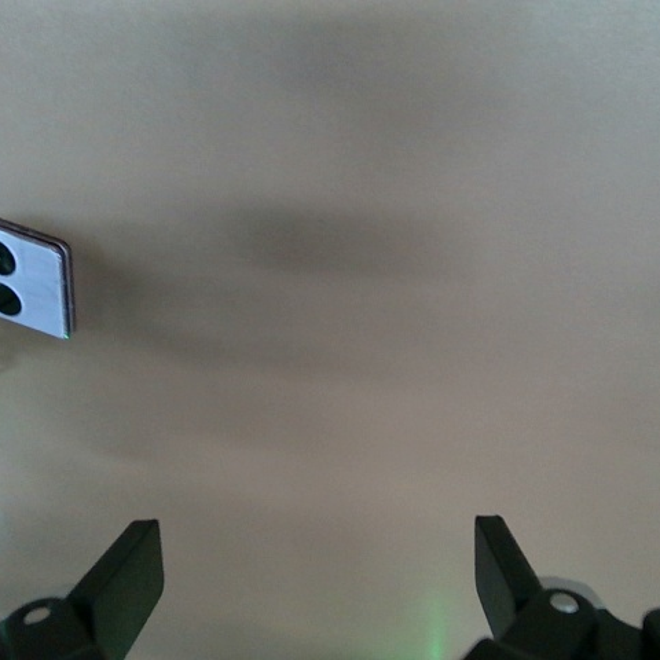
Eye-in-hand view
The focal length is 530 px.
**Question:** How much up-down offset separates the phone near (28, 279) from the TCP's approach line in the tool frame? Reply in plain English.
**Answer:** In the gripper's frame, the phone near (28, 279) sits relative to its pointing line, up or down, at 71 millimetres up.

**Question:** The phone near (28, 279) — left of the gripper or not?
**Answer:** yes

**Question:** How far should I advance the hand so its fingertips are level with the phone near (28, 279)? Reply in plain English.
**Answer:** The forward distance from the fingertips along the gripper's axis to the phone near (28, 279) is 265 millimetres.

